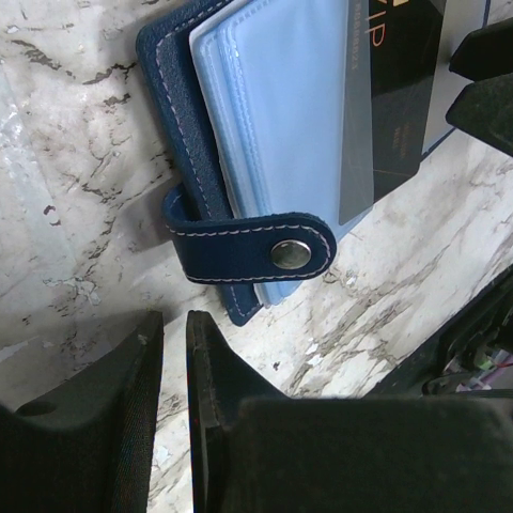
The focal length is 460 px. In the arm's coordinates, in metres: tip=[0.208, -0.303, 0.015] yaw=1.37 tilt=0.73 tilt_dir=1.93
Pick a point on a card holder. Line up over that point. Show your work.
Card holder: at (232, 250)
Going straight down, the gripper lands at: (166, 312)
Offset right in the image ≈ 0.000 m
Offset up in the image ≈ 0.036 m
Image right, in the arm's axes = (cos(yaw), sin(yaw)) = (cos(1.37), sin(1.37)) = (0.199, 0.980)
Image up, in the arm's axes = (-sin(yaw), cos(yaw)) = (-0.980, 0.199)
Move = offset right × image right + offset up × image up = 0.000 × (0.199, 0.980) + 0.036 × (-0.980, 0.199) = (-0.035, 0.007) m
Target = tip + move = (0.208, -0.303) + (-0.035, 0.007) = (0.173, -0.296) m
Length of the move = √((-0.035)² + 0.007²) = 0.036 m
Lined up before the move (within 0.02 m)? 0.036 ≥ 0.02, so no
